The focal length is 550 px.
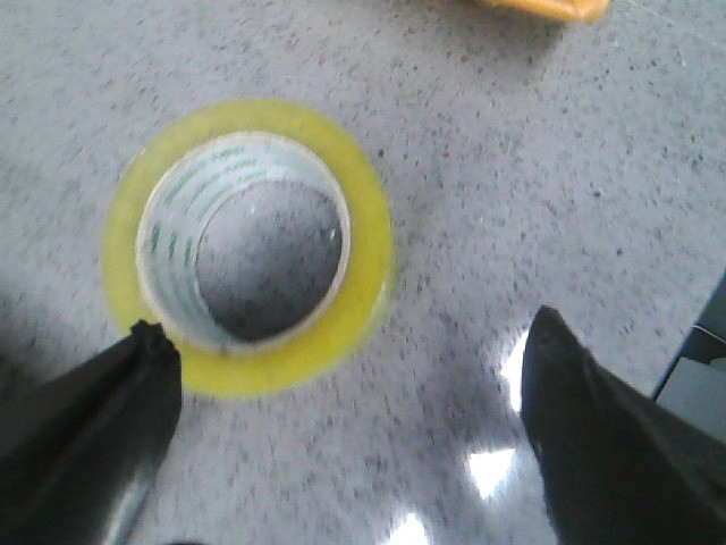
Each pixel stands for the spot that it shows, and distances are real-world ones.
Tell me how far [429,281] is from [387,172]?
54 millimetres

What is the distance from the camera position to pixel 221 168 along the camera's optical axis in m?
0.235

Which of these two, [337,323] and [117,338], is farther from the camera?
[117,338]

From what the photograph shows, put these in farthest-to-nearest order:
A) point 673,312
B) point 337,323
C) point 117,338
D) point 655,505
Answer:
point 117,338, point 673,312, point 337,323, point 655,505

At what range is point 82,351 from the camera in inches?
10.09

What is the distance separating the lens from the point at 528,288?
23.7 centimetres

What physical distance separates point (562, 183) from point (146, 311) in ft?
0.584

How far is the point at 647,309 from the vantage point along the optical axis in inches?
9.03

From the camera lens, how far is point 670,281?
23.0 centimetres

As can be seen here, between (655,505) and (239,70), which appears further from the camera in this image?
(239,70)

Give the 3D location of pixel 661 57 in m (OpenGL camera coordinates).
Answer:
(0.132, 0.084, -0.249)

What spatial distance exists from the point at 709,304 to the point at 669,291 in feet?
0.052

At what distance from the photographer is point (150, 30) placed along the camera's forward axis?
28.5 centimetres

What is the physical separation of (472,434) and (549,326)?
14.3 centimetres

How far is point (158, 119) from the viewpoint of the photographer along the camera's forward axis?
27.5 cm

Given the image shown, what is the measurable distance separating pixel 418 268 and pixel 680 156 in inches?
4.77

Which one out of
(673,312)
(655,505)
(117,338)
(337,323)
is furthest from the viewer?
(117,338)

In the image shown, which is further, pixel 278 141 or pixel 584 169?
pixel 584 169

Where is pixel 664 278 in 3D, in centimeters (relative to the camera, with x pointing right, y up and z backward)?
(12.3, -1.3, -23.1)

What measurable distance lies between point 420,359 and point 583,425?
15.3 centimetres

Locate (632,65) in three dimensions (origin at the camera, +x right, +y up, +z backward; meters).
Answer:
(0.120, 0.081, -0.250)

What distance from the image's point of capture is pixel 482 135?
252 mm

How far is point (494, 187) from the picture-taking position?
24.7cm
